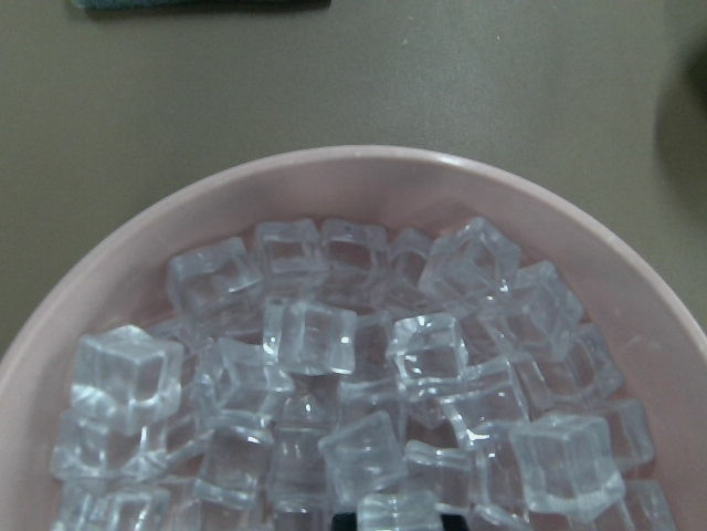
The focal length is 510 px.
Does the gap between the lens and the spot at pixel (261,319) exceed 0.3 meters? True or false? false
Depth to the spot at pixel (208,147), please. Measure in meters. 0.235
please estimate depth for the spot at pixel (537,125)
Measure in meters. 0.246
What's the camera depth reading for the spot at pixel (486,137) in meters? 0.244
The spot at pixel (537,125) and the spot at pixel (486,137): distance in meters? 0.026
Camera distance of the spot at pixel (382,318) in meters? 0.170
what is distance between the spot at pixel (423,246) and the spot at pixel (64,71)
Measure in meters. 0.191
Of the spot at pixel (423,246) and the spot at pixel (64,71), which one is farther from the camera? spot at pixel (64,71)
